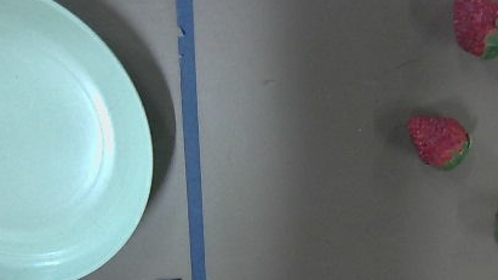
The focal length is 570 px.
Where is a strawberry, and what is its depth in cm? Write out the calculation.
Location: (485, 23)
Edge pixels: (473, 54), (491, 0)
Size in the image = √((491 - 473)² + (54 - 0)²) = 57 px
Physical size ≈ 3.0 cm
Depth = focal length × physical size / size in the image = 570 × 3.0 / 57 = 30.0 cm
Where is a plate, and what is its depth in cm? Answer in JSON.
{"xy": [34, 144], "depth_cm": 35.5}
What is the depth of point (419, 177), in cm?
36.2
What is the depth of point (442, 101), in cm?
34.4
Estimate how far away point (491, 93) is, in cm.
34.2
